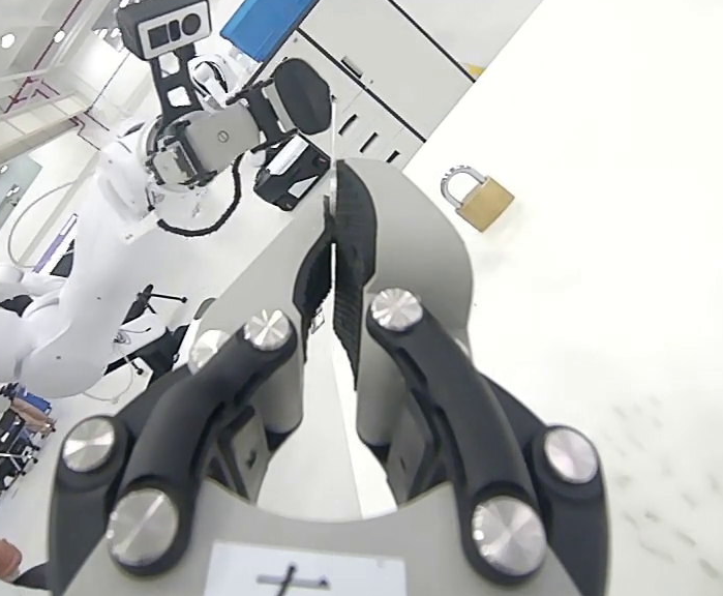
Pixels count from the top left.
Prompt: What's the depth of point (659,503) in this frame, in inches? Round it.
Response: Point (659,503) sits about 10 in away.

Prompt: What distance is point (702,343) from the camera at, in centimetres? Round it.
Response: I'd estimate 26 cm.

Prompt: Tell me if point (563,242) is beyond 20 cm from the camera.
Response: yep

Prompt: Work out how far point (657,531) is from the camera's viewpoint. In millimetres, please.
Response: The camera is 239 mm from point (657,531).

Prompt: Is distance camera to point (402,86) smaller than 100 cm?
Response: nope

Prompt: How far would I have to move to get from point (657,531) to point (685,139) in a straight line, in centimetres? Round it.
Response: Approximately 24 cm.

